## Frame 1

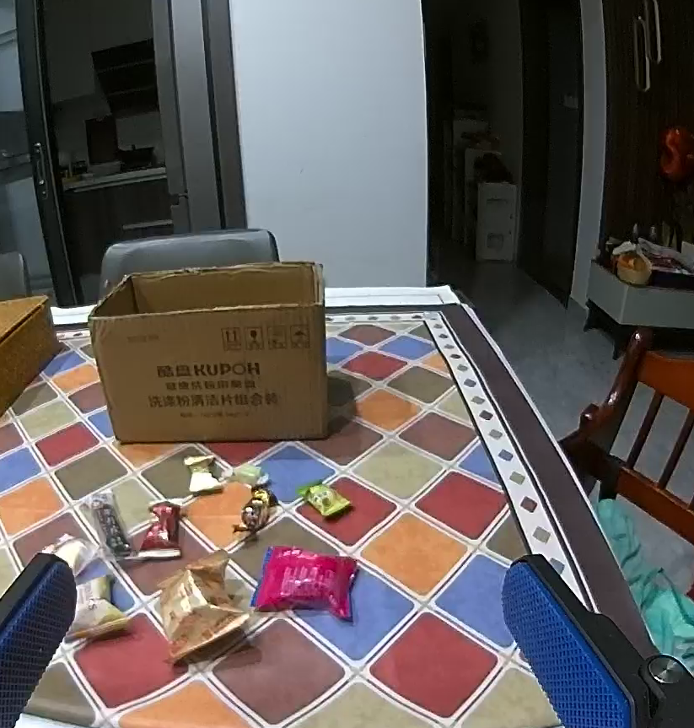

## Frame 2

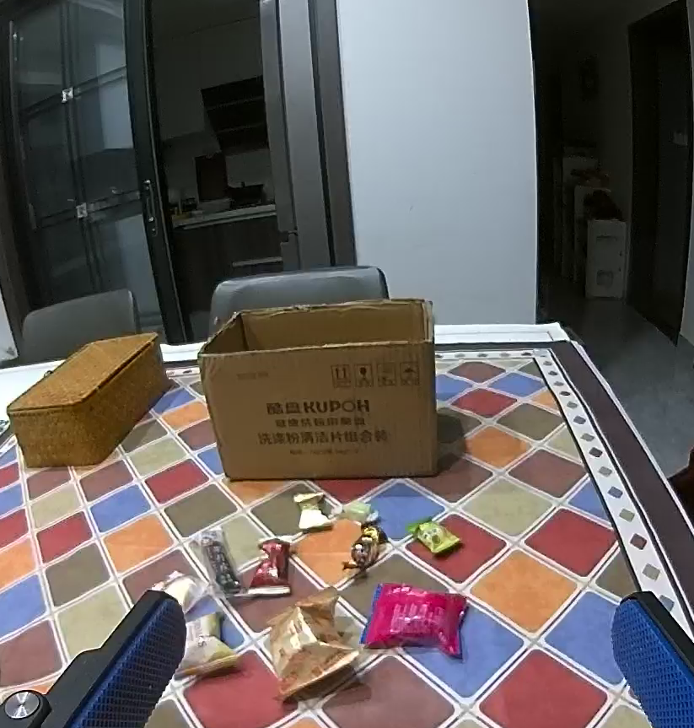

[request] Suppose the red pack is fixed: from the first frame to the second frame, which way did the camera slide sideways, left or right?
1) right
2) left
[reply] 2
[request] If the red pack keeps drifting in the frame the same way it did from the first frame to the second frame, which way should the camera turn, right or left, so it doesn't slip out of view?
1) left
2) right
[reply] 2
